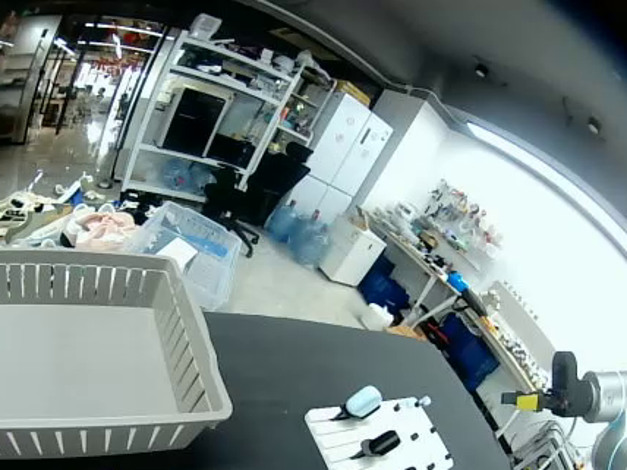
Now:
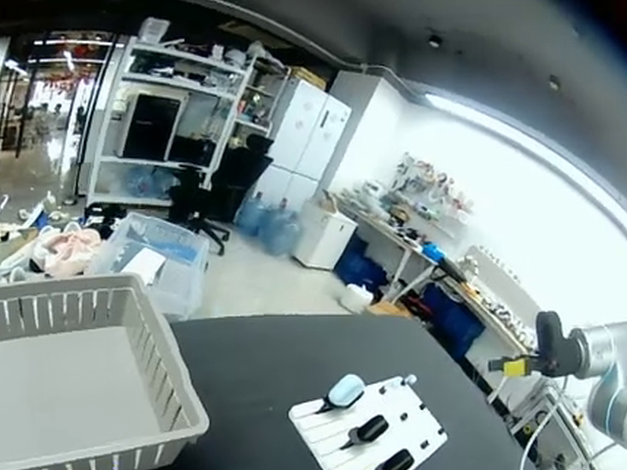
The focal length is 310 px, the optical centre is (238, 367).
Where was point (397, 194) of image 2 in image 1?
[429, 219]
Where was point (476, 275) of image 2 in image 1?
[497, 311]
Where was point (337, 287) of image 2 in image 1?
[359, 305]
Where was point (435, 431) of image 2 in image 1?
[443, 455]
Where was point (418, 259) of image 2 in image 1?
[442, 287]
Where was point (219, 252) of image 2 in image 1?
[247, 254]
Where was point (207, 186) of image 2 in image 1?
[242, 187]
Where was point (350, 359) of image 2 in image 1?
[369, 373]
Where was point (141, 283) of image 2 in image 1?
[176, 267]
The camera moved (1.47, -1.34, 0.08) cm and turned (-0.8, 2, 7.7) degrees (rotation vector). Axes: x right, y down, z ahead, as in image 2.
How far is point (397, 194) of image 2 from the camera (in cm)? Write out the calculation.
In image 1: (429, 219)
Lens distortion: too large to triangulate
Estimated depth ≈ 290.5 cm
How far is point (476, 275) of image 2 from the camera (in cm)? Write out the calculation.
In image 1: (497, 311)
Lens distortion: too large to triangulate
Estimated depth ≈ 231.7 cm
